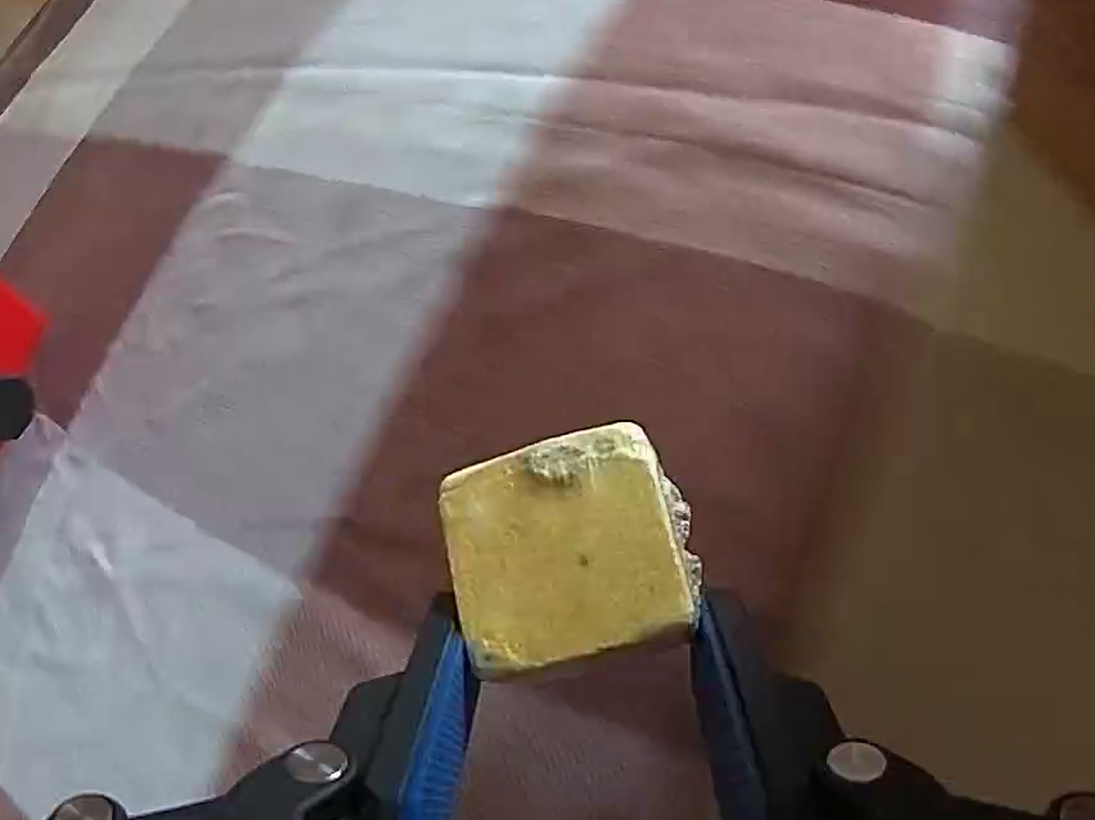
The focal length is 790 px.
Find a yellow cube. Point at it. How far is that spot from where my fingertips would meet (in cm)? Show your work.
Where the fingertips would meet: pixel (594, 627), depth ≈ 12.9 cm
Yellow cube: pixel (566, 534), depth ≈ 10.6 cm
Forward = object depth - fingertip depth = 10.6 - 12.9 = -2.3 cm
Right of the fingertips ≈ -0.4 cm
Down from the fingertips ≈ -2.0 cm
Total distance = √(forward² + right² + down²) = √((-2.3)² + (-0.4)² + (-2.0)²) = 3.1 cm
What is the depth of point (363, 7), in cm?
25.6
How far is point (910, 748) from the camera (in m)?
0.13
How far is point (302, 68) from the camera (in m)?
0.25
